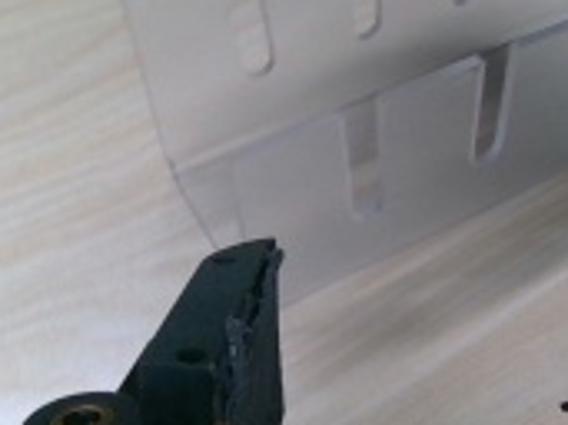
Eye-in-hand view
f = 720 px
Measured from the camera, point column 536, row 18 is 10.7 inches away.
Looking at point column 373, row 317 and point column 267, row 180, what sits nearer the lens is point column 267, row 180.
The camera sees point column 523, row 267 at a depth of 8.5 inches.
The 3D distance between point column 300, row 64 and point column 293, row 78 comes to 0.2 inches.
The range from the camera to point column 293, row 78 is 9.3 inches.
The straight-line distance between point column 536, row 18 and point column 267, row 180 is 6.3 inches.
